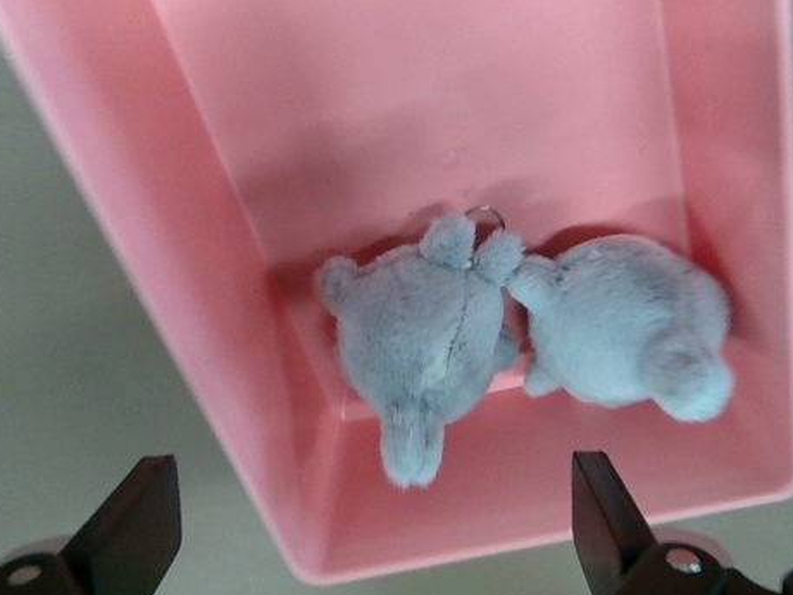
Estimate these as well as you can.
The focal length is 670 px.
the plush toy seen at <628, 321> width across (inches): 3.5
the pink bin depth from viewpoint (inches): 11.9
